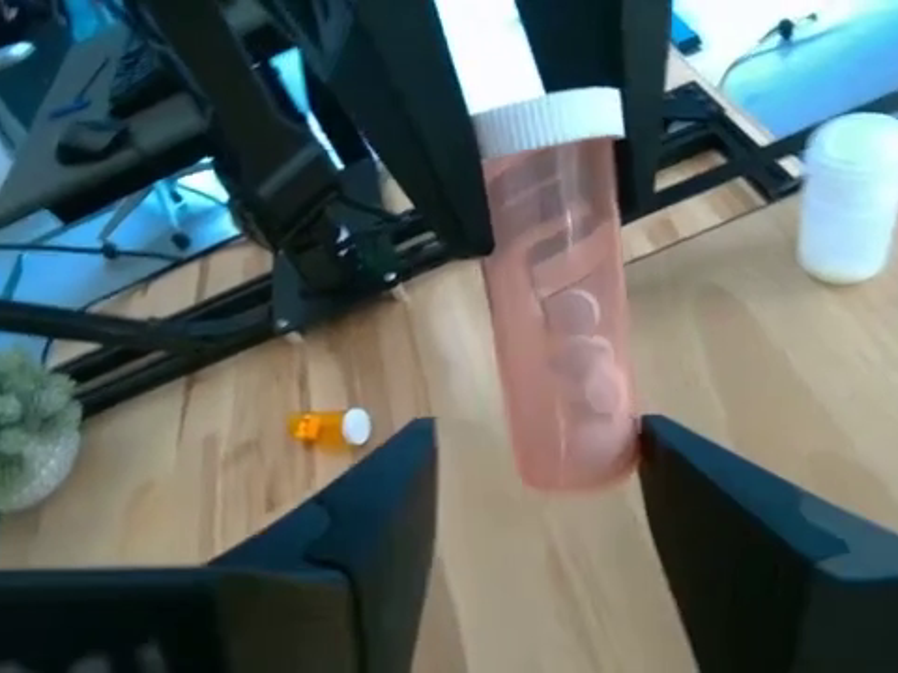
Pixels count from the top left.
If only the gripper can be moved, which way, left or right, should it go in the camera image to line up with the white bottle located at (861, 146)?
Right
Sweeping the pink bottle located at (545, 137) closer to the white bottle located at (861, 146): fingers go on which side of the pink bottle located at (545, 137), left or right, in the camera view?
Left
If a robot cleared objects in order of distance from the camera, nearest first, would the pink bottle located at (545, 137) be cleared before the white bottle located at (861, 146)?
Yes
